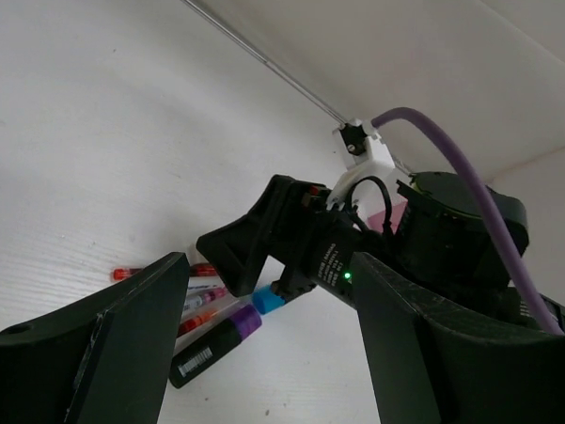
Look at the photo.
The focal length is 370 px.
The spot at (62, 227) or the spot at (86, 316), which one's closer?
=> the spot at (86, 316)
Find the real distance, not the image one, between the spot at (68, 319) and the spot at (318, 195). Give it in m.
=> approximately 0.213 m
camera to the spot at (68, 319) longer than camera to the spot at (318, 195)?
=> no
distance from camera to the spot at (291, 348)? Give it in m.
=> approximately 0.402 m
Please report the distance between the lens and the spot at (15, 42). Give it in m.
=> approximately 0.314 m
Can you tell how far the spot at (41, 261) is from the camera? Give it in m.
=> approximately 0.265 m
